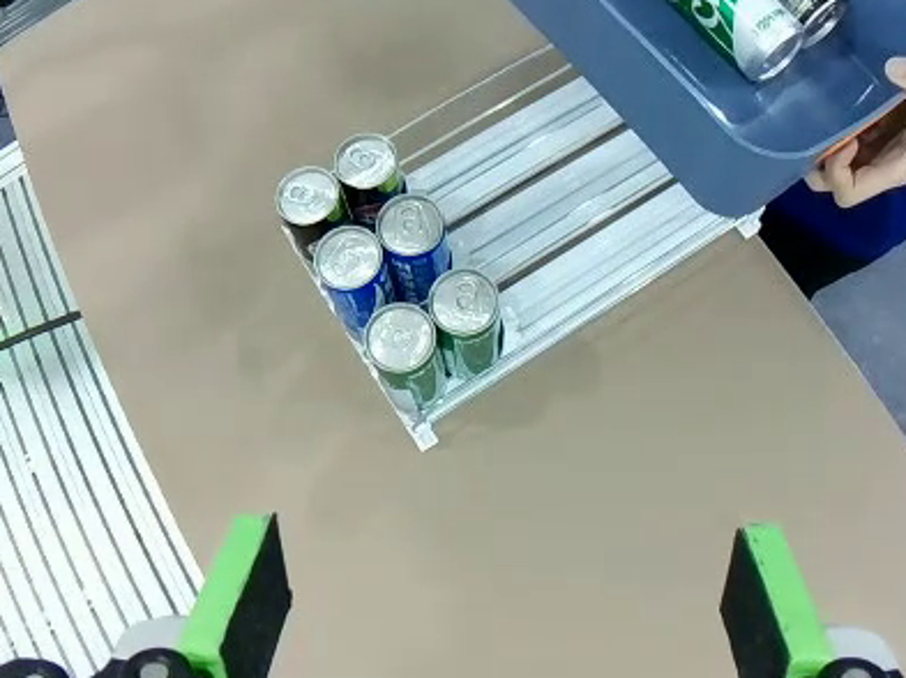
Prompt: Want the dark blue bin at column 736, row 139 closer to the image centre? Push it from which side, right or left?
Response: right

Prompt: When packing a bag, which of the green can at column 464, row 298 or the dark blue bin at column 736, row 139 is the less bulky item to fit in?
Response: the green can

